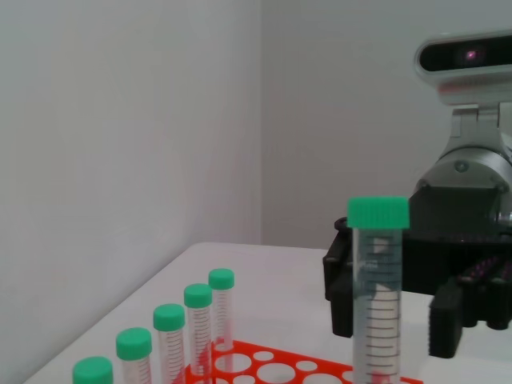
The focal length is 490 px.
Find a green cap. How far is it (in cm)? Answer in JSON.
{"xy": [134, 340], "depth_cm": 28.8}
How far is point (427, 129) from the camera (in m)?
1.06
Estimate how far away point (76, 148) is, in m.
0.52
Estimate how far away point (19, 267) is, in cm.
45.1
